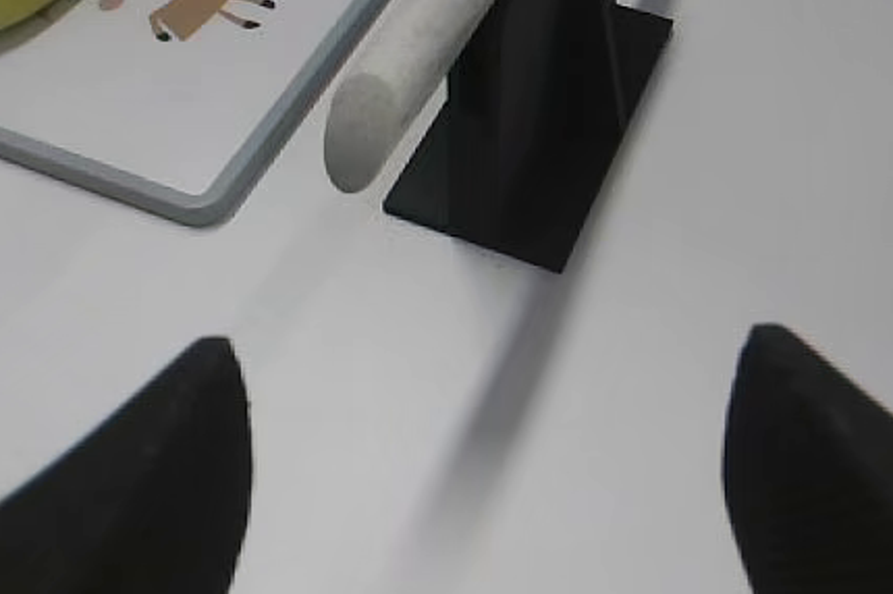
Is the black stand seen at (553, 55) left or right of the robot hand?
right

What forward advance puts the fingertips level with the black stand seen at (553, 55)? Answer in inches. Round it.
11 in

